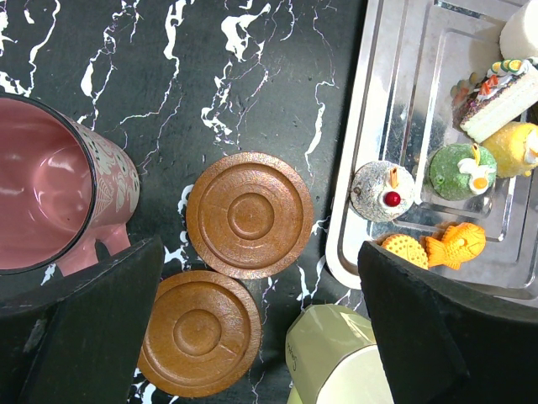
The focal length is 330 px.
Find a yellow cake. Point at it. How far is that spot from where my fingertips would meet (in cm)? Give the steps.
Where the fingertips would meet: pixel (258, 246), depth ≈ 14.9 cm
Yellow cake: pixel (513, 145), depth ≈ 30.4 cm
Ahead = object depth - fingertip depth = 30.4 - 14.9 = 15.5 cm
Right of the fingertips ≈ 23.6 cm
Down from the fingertips ≈ -7.4 cm
Distance = √(ahead² + right² + down²) = √(15.5² + 23.6² + (-7.4)²) = 29.2 cm
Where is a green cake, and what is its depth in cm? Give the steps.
Position in the image: (462, 168)
Opposite edges: (462, 144), (462, 199)
Apparent size = 199 - 144 = 55 px
Real size ≈ 5.0 cm
Distance = focal length · real size / apparent size = 330 · 5.0 / 55 = 30.0 cm
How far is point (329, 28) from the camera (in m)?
0.300
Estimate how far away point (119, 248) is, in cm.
23.7
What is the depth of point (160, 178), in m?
0.279
